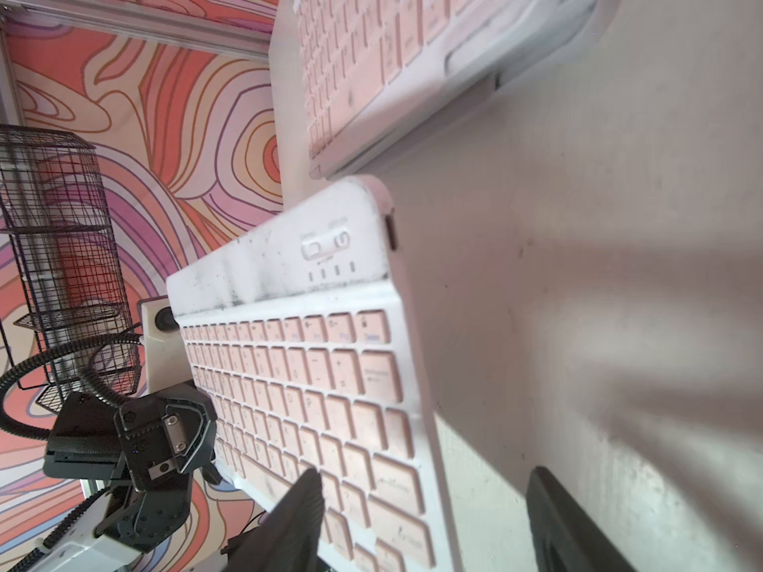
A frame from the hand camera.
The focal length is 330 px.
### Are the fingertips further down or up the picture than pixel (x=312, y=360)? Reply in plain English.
In the picture, the fingertips appear further down.

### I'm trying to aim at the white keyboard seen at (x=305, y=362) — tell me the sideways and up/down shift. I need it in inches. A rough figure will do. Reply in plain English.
The in-plane displacement between the gripper axis and the white keyboard seen at (x=305, y=362) amounts to 2 in to the left and 0 in up.

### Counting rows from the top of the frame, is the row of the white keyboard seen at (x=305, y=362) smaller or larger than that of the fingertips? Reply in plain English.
The row number is smaller for the white keyboard seen at (x=305, y=362).

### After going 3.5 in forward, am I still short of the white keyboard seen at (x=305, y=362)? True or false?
False.

